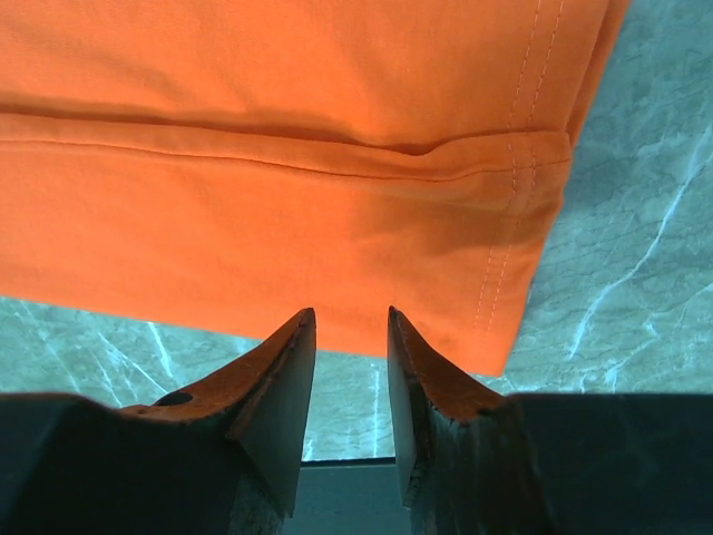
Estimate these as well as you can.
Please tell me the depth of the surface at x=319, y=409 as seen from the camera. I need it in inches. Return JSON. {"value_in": 10.4}
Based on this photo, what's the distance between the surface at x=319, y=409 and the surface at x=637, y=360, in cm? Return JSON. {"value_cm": 17.2}
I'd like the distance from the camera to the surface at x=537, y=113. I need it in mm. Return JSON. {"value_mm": 133}
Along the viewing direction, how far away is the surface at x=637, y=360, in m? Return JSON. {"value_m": 0.196}
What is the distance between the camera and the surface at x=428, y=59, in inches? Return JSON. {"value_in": 5.1}
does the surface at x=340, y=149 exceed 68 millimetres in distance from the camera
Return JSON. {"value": true}
